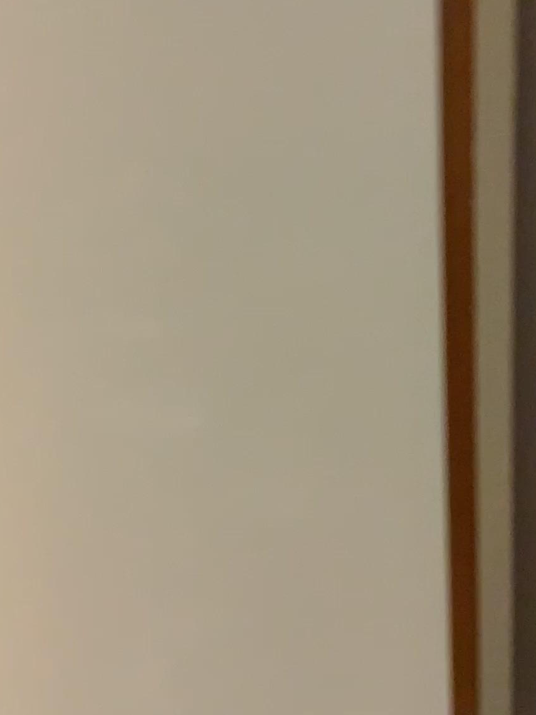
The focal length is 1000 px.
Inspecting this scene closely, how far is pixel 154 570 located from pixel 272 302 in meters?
0.15

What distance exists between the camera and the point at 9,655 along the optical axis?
1.77 ft

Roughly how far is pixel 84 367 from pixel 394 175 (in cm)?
17

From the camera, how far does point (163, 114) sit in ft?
1.41

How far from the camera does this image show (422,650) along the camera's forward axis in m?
0.53

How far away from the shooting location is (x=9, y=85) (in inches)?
16.8

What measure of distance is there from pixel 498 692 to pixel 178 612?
20.5 inches

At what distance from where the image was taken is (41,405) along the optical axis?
48cm

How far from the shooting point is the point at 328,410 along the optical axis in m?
0.48

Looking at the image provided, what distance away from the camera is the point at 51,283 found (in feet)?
1.51

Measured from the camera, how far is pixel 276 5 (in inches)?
16.2

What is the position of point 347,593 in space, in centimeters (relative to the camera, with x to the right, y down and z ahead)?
(4, 12, 52)

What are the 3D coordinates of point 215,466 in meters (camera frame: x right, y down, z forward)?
(-0.03, 0.05, 0.49)

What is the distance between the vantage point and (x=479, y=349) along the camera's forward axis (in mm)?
724

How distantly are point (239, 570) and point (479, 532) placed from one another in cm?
44

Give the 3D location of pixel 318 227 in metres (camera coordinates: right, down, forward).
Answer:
(0.02, -0.06, 0.45)
